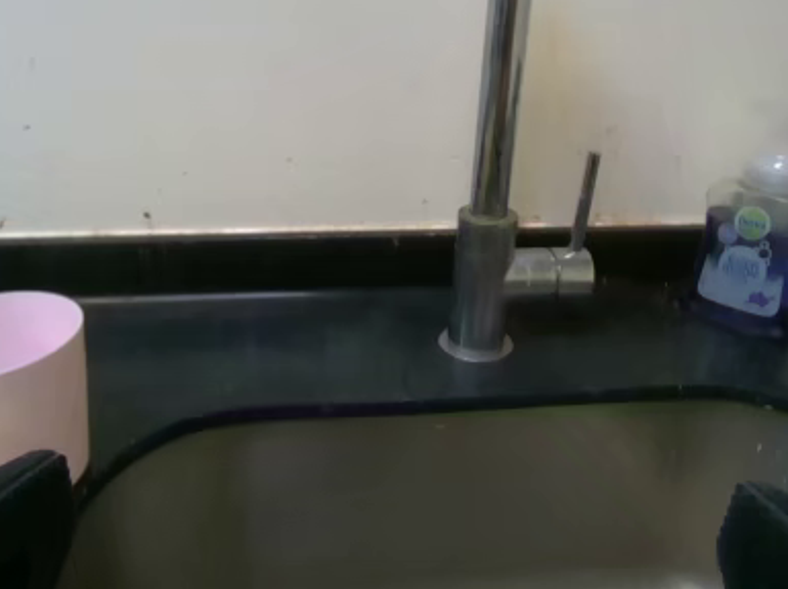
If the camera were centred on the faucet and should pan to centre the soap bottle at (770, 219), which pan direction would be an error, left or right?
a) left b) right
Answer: a
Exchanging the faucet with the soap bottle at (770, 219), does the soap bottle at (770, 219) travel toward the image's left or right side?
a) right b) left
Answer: b
